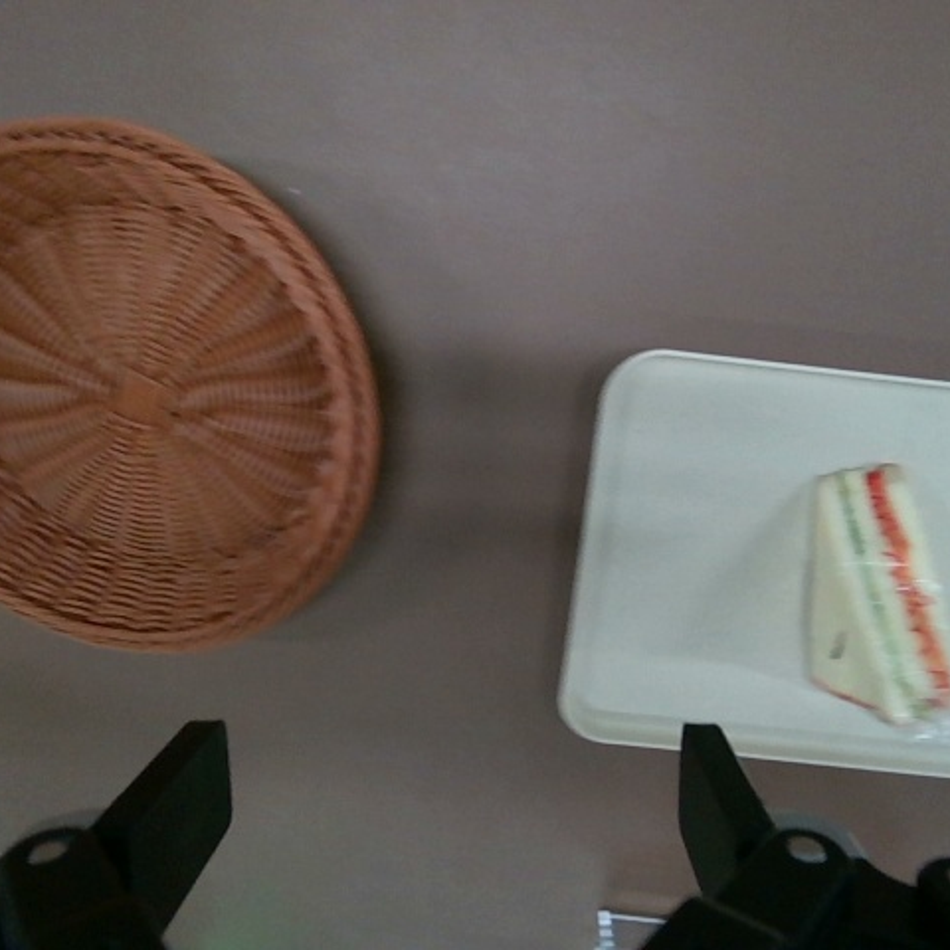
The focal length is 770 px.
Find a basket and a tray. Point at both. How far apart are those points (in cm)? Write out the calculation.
Basket: at (131, 426), depth ≈ 46.2 cm
Tray: at (713, 444), depth ≈ 46.1 cm
Gap across the image ≈ 35.1 cm
Depth gap = 46.2 - 46.1 = 0.1 cm
Total distance = √(gap across the image² + depth gap²) = √(35.1² + 0.1²) = 35.1 cm
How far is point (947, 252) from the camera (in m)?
0.423
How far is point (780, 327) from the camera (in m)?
0.440
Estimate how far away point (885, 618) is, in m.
0.415
